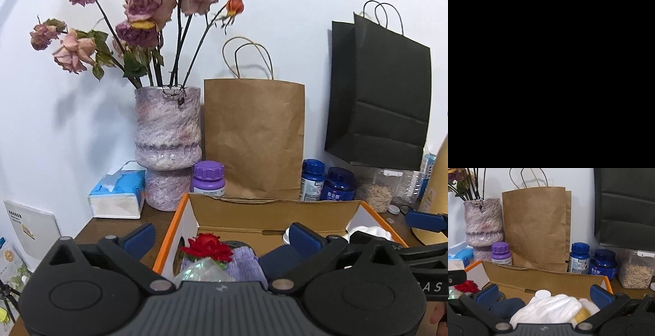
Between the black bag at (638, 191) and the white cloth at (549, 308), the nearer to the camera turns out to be the white cloth.
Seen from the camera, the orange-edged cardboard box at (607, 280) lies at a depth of 274 mm.
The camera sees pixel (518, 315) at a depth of 178 mm.
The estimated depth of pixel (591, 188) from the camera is 390 mm.
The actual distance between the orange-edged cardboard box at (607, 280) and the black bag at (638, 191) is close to 226 mm.
